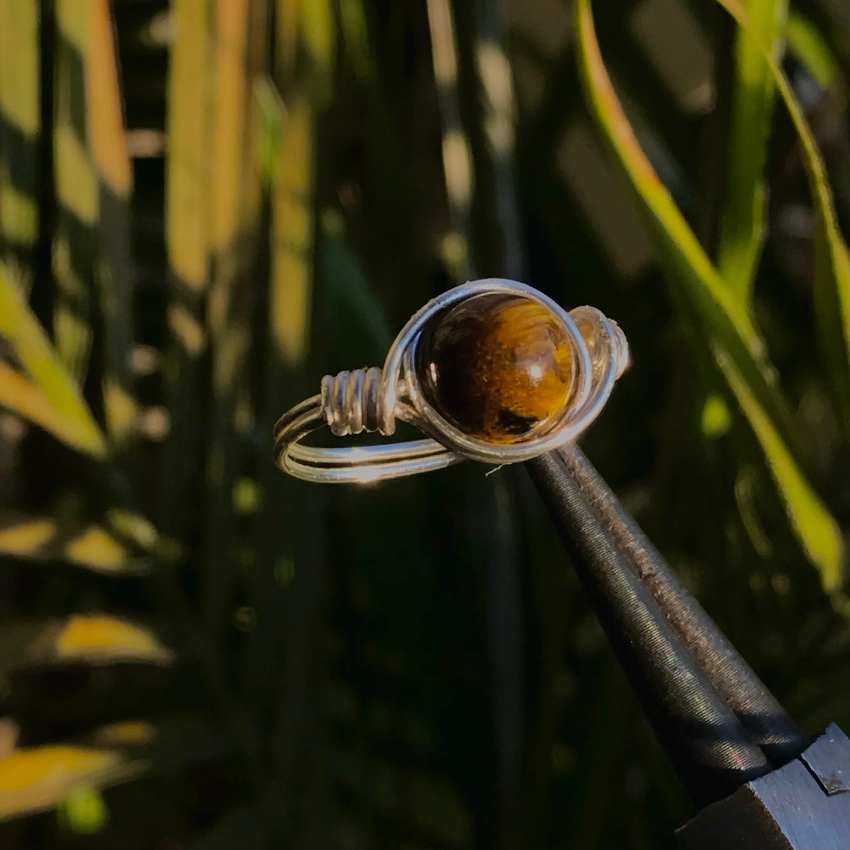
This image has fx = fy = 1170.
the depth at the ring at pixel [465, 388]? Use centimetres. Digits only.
6.1
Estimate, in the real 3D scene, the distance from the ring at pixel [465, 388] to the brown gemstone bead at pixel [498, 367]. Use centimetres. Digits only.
0.2
